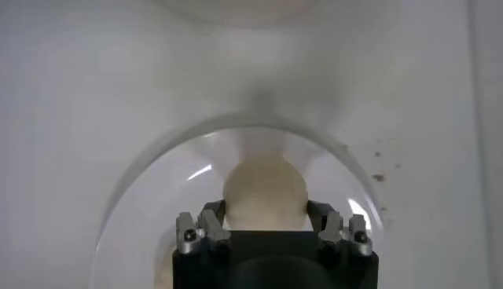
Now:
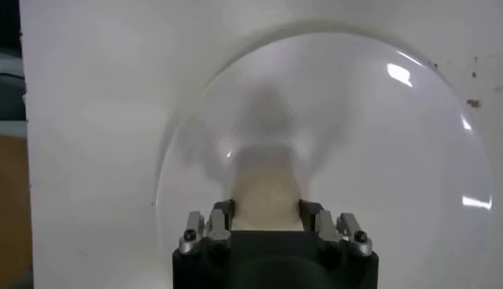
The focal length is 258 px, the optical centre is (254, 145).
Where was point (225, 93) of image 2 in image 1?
[154, 177]
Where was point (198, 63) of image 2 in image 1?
[135, 149]
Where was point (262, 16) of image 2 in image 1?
[189, 113]
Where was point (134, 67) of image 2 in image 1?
[81, 153]
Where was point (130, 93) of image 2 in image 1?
[76, 174]
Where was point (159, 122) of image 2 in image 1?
[99, 198]
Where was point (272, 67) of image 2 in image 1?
[194, 155]
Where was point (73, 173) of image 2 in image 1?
[17, 243]
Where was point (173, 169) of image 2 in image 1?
[107, 239]
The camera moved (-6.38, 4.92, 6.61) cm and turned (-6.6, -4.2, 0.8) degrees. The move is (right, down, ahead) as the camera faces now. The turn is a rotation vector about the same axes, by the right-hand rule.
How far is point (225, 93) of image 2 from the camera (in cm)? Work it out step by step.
In image 1: (154, 177)
Lens distortion: small
With the camera's turn undone = (154, 177) rotated by (6.6, 4.2, -0.8) degrees = (176, 148)
Parallax in y = 148 - 93 = 55 px
Pixels from centre = 148 - 145 = 3 px
Depth = (focal length * move down - pixels from centre * move ahead) / parallax = (258 * 4.92 - 3 * 6.61) / 55 = (1269.36 - 19.83) / 55 = 1249.53 / 55 = 22.7 cm
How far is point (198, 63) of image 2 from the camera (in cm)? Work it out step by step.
In image 1: (135, 149)
Lens distortion: small
With the camera's turn undone = (135, 149) rotated by (6.6, 4.2, -0.8) degrees = (157, 121)
Parallax in y = 121 - 63 = 58 px
Pixels from centre = 121 - 145 = -24 px
Depth = (focal length * move down - pixels from centre * move ahead) / parallax = (258 * 4.92 - (-24) * 6.61) / 58 = (1269.36 - (-158.64)) / 58 = 1428 / 58 = 24.6 cm
